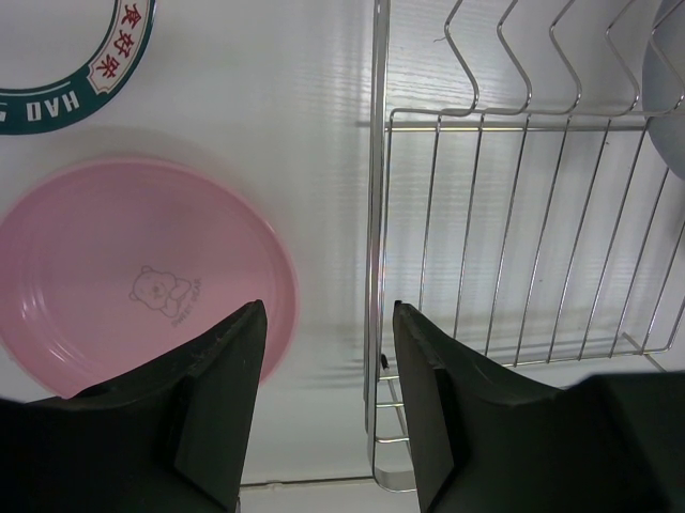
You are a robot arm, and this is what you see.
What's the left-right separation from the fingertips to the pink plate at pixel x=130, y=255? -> Left: 5.6 inches
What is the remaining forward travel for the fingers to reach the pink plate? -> ~4.1 inches
